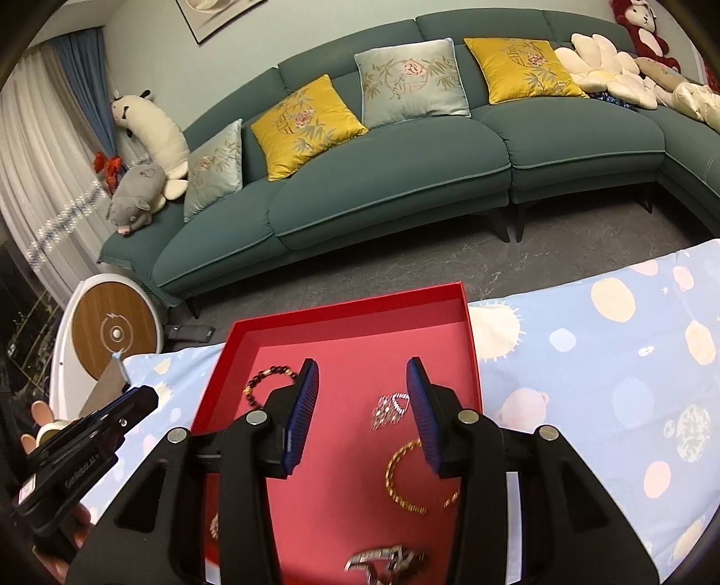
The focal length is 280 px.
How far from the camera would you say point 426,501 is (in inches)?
5.64

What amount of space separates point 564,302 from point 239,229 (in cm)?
87.2

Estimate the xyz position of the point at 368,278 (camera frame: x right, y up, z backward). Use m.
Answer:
(0.028, 0.048, -0.971)

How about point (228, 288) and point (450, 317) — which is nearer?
point (450, 317)

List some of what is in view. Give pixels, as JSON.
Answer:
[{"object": "round wooden disc", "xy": [114, 335]}, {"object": "gold bangle", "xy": [416, 476]}, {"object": "silver filigree necklace", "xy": [391, 409]}]

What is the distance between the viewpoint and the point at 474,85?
0.80 meters

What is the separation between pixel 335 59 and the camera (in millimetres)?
935

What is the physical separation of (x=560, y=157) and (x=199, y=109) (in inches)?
70.52

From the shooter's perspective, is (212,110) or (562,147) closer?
(562,147)

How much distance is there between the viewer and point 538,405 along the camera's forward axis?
6.21 inches

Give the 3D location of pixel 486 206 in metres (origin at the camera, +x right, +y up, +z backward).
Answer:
(0.362, 0.247, -0.713)

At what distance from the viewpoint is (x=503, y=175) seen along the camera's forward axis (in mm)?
609

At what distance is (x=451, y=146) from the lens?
627mm

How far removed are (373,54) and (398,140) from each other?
52.9 centimetres

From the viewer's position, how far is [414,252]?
975mm

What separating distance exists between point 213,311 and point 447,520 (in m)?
1.38

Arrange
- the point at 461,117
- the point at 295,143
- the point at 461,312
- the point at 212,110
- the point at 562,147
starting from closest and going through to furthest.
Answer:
the point at 461,312 < the point at 562,147 < the point at 461,117 < the point at 295,143 < the point at 212,110

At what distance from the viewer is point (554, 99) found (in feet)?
2.00
